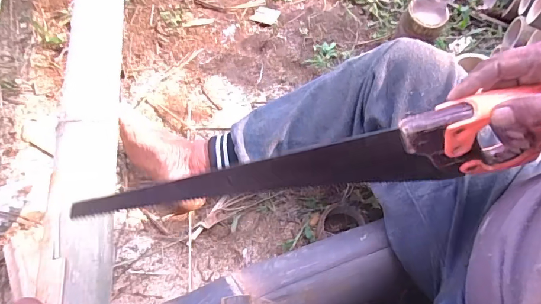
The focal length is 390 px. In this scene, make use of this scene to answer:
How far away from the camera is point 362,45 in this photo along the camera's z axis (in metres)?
0.865

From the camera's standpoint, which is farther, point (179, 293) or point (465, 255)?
point (179, 293)

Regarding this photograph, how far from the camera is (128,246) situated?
635 millimetres

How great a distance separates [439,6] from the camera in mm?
755

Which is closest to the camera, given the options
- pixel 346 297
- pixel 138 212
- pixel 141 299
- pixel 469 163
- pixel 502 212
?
pixel 502 212

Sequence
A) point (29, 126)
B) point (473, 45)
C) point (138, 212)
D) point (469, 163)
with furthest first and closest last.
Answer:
point (473, 45)
point (29, 126)
point (138, 212)
point (469, 163)

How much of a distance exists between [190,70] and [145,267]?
0.414 metres

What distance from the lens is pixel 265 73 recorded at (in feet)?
2.713

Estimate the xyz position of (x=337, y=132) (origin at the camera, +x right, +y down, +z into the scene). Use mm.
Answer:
(96, -29, 556)

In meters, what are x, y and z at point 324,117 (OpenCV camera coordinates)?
(0.077, -0.049, 0.556)

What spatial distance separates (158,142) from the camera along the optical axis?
2.115 ft

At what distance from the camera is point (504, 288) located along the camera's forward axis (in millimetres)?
269

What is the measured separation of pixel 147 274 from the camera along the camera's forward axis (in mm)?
613

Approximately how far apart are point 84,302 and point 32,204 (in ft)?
1.073

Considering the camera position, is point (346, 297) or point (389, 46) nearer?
point (346, 297)

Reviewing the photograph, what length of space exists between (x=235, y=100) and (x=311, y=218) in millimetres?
290

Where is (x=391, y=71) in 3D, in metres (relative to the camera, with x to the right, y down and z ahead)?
(0.161, -0.107, 0.510)

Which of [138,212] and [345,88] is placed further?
[138,212]

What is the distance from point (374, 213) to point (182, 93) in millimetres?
445

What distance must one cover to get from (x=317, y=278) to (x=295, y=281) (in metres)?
0.027

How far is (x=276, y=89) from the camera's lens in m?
0.805

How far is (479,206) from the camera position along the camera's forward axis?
0.422 m

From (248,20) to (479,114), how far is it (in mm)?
687
